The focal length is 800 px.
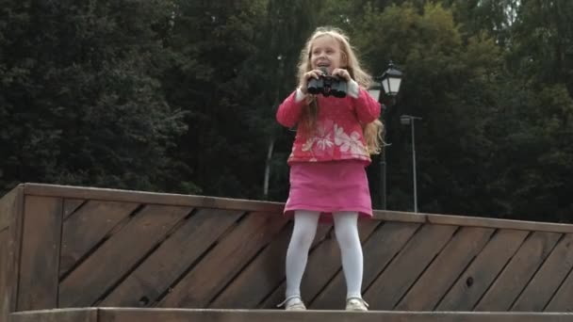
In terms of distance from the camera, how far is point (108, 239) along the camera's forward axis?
3492 mm

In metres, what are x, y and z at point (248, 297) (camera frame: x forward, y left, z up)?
(3.94, 0.19, -0.68)

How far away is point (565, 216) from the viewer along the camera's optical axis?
35.0 metres

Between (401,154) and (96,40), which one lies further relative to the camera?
(401,154)

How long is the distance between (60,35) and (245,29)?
1283cm

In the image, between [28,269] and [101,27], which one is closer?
[28,269]

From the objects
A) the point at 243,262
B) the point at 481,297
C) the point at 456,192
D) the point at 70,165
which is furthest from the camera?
the point at 456,192

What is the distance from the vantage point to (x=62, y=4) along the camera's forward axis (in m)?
24.3

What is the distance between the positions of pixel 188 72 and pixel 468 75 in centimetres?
1317

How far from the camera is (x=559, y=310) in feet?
16.6

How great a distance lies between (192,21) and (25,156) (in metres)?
16.0

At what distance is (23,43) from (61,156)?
363cm

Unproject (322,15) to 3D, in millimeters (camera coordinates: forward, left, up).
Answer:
(36656, -1661, 6666)

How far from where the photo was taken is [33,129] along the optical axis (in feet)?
76.7

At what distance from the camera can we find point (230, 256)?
3877 millimetres

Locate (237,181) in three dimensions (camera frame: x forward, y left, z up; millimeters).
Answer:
(35562, 2198, -900)

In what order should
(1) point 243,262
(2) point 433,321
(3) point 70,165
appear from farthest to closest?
1. (3) point 70,165
2. (1) point 243,262
3. (2) point 433,321

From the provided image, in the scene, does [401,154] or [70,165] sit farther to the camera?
[401,154]

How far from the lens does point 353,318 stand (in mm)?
2883

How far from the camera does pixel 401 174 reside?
38.3 m

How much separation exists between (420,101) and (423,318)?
119 ft

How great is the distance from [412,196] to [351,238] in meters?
33.7

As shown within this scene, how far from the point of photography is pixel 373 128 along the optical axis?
14.6 feet
